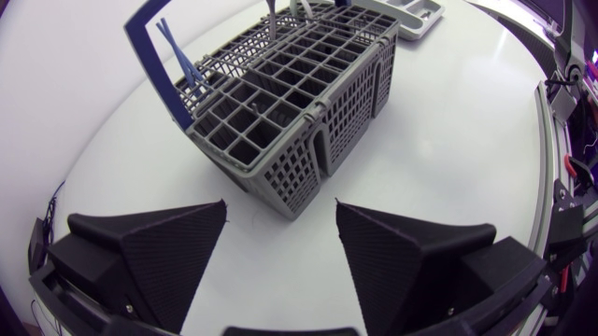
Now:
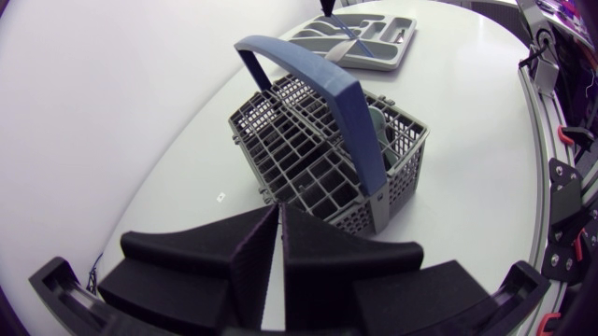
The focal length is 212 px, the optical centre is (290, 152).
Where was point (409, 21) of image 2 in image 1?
[438, 6]
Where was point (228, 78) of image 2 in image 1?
[231, 15]
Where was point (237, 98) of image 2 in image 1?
[237, 33]
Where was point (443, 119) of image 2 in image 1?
[459, 101]
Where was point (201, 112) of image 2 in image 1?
[194, 43]
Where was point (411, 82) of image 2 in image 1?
[431, 58]
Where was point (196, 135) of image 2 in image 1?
hidden
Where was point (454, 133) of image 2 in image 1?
[469, 119]
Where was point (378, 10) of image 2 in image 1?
out of view
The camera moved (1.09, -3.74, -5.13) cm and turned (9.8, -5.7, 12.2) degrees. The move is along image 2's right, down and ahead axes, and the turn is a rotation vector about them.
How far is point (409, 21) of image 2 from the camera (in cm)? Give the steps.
Match in image 1: (438, 6)
Lens distortion: too large to triangulate
Depth by eye ~ 46.4 cm
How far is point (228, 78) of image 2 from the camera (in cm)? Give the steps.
Match in image 1: (231, 15)
Lens distortion: too large to triangulate
Depth by eye ~ 74.6 cm
